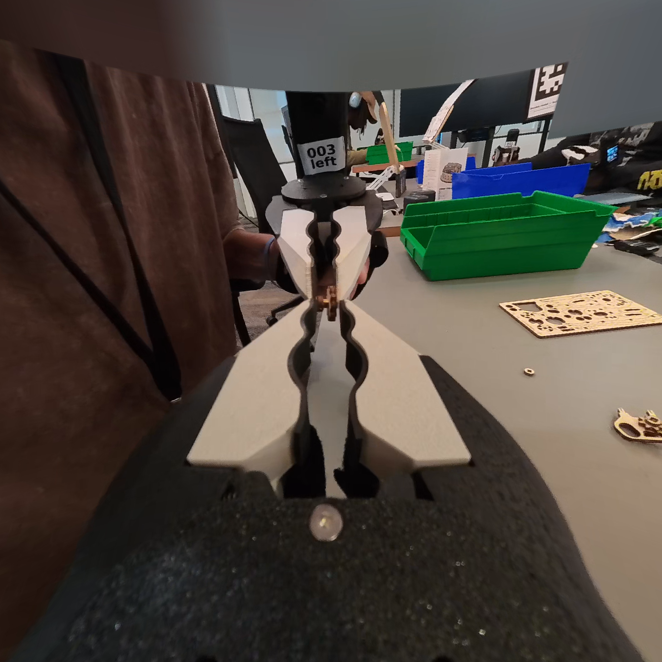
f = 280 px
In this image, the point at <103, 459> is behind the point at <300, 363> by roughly 68 mm.
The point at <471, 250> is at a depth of 474 mm.
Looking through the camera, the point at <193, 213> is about 266 mm away.
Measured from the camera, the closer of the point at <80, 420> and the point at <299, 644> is the point at <299, 644>.
